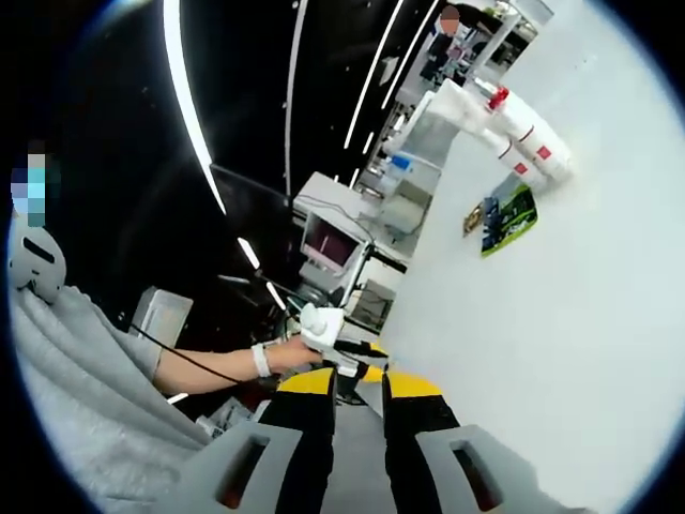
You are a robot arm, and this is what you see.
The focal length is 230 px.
Determine whether pixel x=318, y=237 or pixel x=350, y=124 is closer to the camera.
Answer: Pixel x=318, y=237
Quick check: how far is pixel x=318, y=237 from pixel x=497, y=319?
Answer: Around 78.2 cm
Please estimate how far pixel x=191, y=417 lies from pixel x=350, y=124.
Answer: Around 771.5 cm
How far off is pixel x=453, y=86 from whoever took this picture?
Answer: Around 18.9 cm
